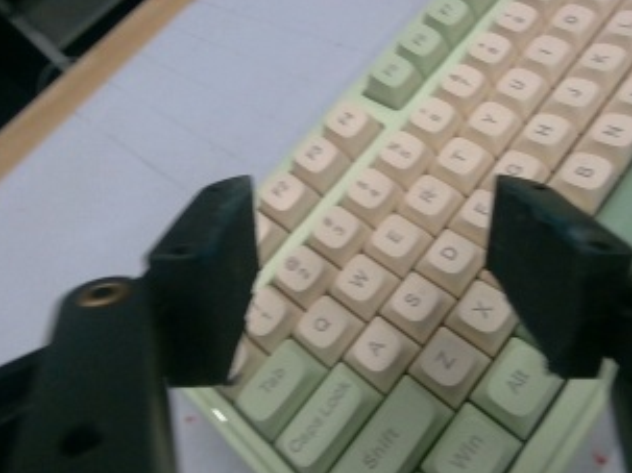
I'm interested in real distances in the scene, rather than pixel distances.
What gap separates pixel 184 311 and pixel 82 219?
8.48 inches

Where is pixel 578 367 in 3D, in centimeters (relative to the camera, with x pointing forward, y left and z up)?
(8.0, -4.9, -2.4)

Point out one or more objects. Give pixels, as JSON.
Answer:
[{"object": "keyboard", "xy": [493, 198]}]

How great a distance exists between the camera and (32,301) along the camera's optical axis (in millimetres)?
217

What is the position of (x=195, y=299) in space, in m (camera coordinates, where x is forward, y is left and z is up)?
(0.081, 0.021, -0.011)

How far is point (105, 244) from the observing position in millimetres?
251

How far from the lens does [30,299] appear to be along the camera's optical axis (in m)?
0.22

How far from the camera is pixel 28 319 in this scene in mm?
209

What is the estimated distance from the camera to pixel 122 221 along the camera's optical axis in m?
0.27

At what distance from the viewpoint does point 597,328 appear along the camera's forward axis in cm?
7.7

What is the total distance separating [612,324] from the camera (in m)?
0.08

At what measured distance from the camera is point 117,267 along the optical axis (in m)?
0.24
